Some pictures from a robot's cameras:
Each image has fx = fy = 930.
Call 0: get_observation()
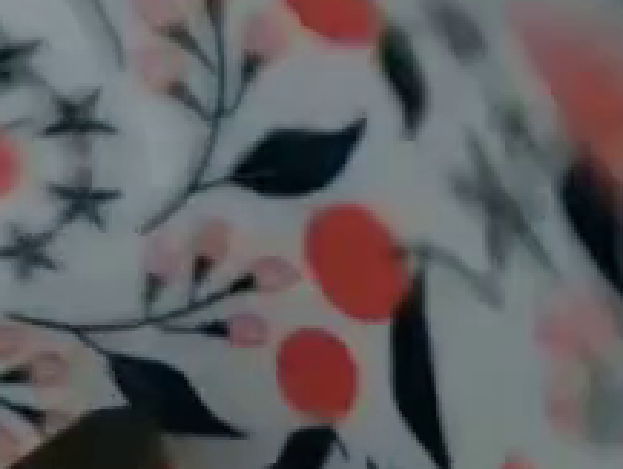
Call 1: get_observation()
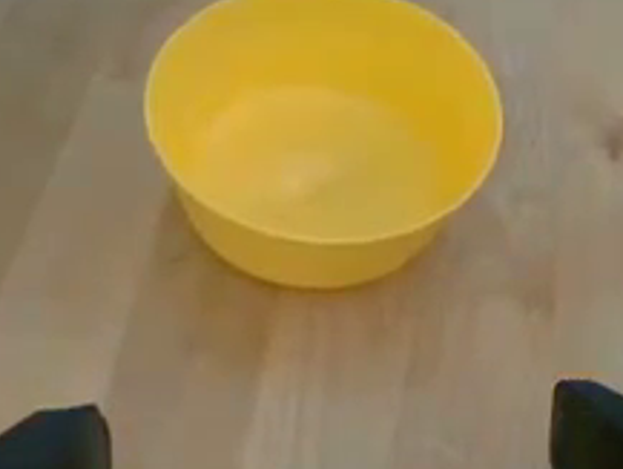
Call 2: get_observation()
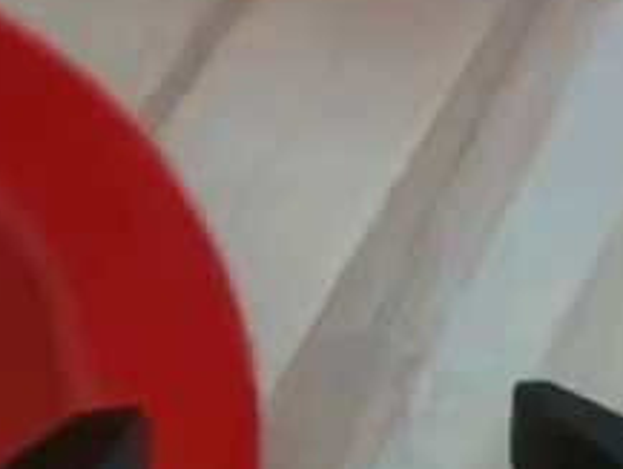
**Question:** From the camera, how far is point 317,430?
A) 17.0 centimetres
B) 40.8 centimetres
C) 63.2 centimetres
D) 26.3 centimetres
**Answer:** A) 17.0 centimetres

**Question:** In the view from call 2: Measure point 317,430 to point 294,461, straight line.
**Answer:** 0.7 centimetres

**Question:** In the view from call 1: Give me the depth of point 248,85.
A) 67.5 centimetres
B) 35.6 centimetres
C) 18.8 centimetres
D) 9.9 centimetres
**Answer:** B) 35.6 centimetres

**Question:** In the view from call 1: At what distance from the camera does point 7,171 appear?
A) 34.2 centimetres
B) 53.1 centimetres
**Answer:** A) 34.2 centimetres

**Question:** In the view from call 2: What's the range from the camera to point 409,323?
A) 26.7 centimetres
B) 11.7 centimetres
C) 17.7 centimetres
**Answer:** C) 17.7 centimetres

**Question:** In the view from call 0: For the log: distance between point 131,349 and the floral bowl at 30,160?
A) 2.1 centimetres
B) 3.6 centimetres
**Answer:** A) 2.1 centimetres

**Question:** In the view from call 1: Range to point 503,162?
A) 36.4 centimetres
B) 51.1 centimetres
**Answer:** A) 36.4 centimetres

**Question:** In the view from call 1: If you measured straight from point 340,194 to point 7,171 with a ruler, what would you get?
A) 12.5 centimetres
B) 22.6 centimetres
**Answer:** A) 12.5 centimetres

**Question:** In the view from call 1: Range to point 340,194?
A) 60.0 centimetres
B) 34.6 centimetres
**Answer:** B) 34.6 centimetres

